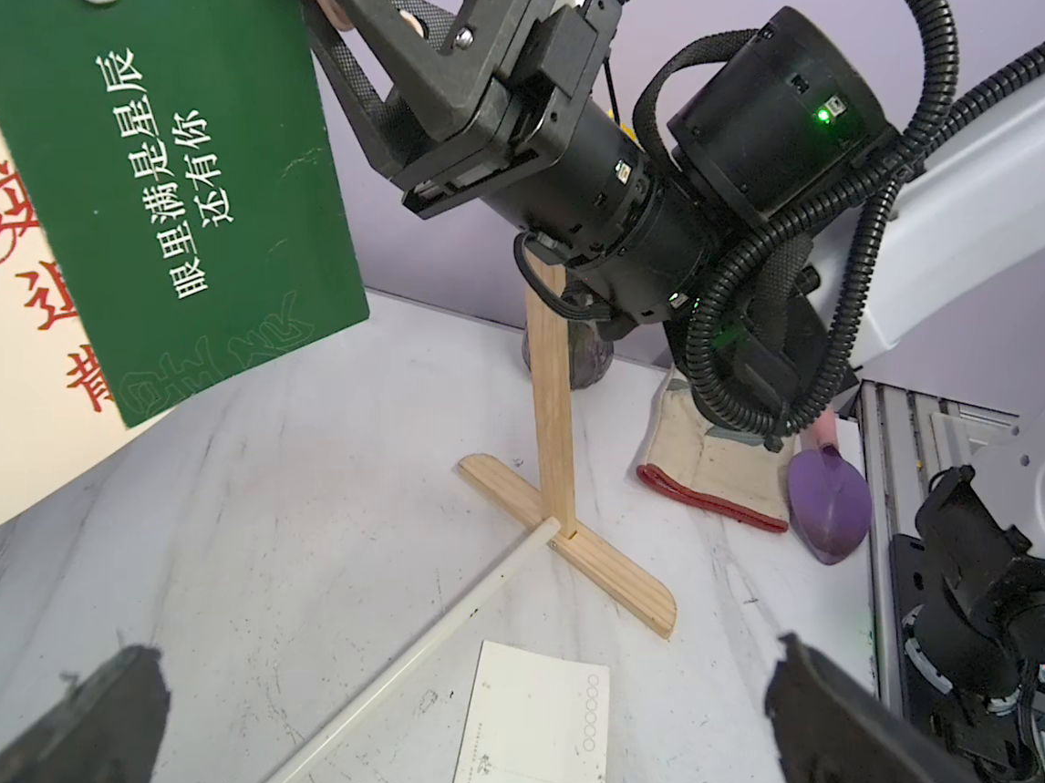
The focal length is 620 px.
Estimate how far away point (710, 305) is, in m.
0.255
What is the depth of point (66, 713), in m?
0.076
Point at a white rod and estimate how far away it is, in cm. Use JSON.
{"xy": [330, 731], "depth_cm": 39.9}
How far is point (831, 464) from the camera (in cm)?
55.8
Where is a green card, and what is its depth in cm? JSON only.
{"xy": [154, 100], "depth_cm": 20.0}
